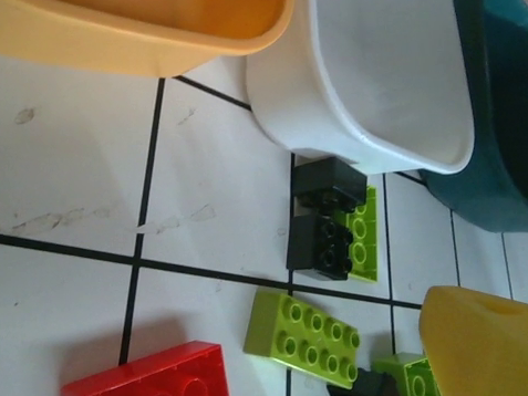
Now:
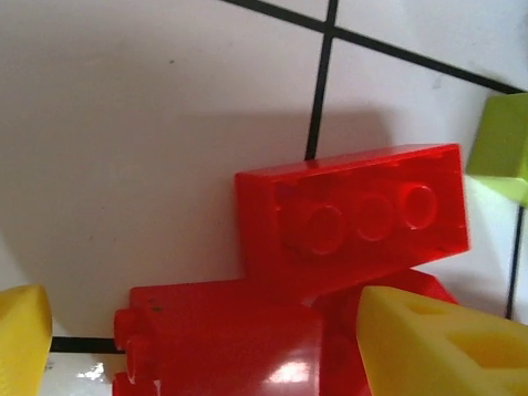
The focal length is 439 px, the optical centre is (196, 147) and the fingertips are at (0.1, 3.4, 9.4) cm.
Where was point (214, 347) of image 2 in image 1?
out of view
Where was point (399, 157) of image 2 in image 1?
[178, 362]
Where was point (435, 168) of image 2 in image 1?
[205, 364]
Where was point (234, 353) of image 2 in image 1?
out of view
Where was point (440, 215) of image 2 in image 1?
out of view
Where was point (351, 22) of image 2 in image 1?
[152, 254]
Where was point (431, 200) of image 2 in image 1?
[203, 389]
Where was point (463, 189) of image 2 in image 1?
[226, 377]
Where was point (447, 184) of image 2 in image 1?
[214, 375]
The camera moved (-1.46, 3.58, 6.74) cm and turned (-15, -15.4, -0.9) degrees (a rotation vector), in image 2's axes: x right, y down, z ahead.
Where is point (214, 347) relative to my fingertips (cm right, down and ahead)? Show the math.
Match in image 1: out of view, so can't triangulate
Estimated depth ≈ 8.8 cm
Right of the camera = (x - centre x) · depth / focal length = (214 - 196) · 8.8 / 439 = 0.4 cm
Down from the camera = (y - centre y) · depth / focal length = (347 - 147) · 8.8 / 439 = 4.0 cm
Offset = (right, down, depth) - fingertips = (0.4, 4.0, 8.8) - (0.1, 3.4, 9.4) = (0.3, 0.6, -0.6) cm
If I closed now, would that point be between the fingertips? yes
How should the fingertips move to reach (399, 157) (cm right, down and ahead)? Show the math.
Match in image 1: (178, 362)
Lens distortion: small
With the camera's turn undone = (178, 362) rotated by (15, 15.4, 0.9) degrees = (292, 236)
Shift in x = 292 - 399 = -107 px
Pixels from centre = 292 - 196 = 96 px
Depth = (focal length · move right - pixels from centre · move ahead) / shift = (439 · (-1.46) - 96 · 6.74) / (-107) = (-640.94 - 647.04) / (-107) = -1287.98 / (-107) = 12.0 cm
Right of the camera = (x - centre x) · depth / focal length = (399 - 196) · 12.0 / 439 = 5.5 cm
Down from the camera = (y - centre y) · depth / focal length = (157 - 147) · 12.0 / 439 = 0.3 cm
Offset = (right, down, depth) - fingertips = (5.5, 0.3, 12.0) - (0.1, 3.4, 9.4) = (5.4, -3.1, 2.6) cm
If I closed now, would that point be between the fingertips? no
